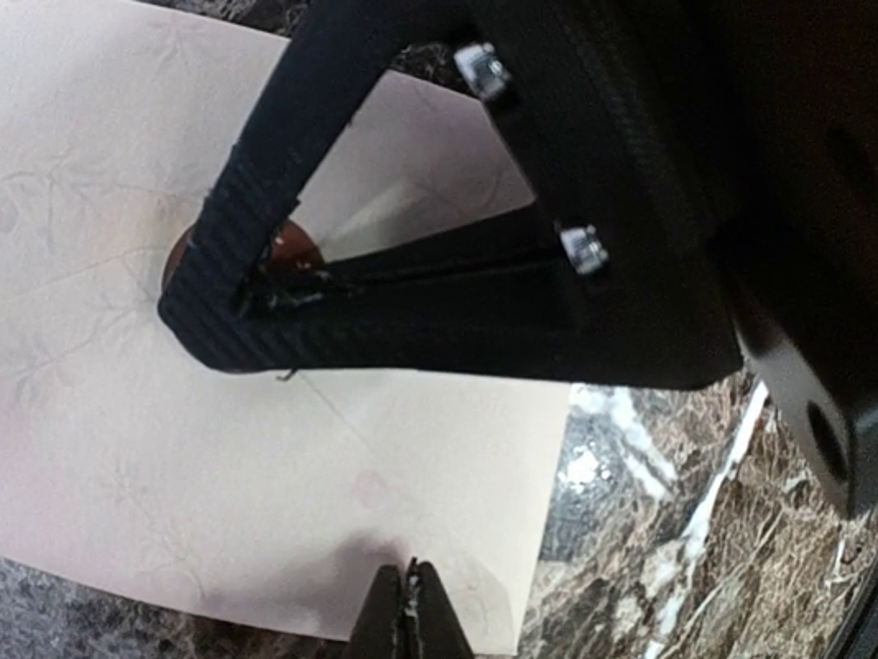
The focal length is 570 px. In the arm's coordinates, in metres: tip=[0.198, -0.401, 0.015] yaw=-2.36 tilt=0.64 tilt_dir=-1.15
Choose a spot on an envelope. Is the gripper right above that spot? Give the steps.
Envelope: pixel (63, 124)
Where the gripper would land: (401, 578)
Offset right in the image: about -0.068 m
Offset up in the image: about 0.085 m
Image right, in the arm's axes = (cos(yaw), sin(yaw)) = (cos(-2.36), sin(-2.36)) = (-0.710, -0.704)
Image up, in the arm's axes = (-sin(yaw), cos(yaw)) = (0.704, -0.710)
Move = offset right * image right + offset up * image up = -0.068 * (-0.710, -0.704) + 0.085 * (0.704, -0.710) = (0.108, -0.012) m
Goal = tip + move = (0.198, -0.401) + (0.108, -0.012) = (0.306, -0.413) m
Length of the move = sqrt(0.108^2 + (-0.012)^2) = 0.109 m
Lined up (within 0.02 m)? 0.109 >= 0.02, so no
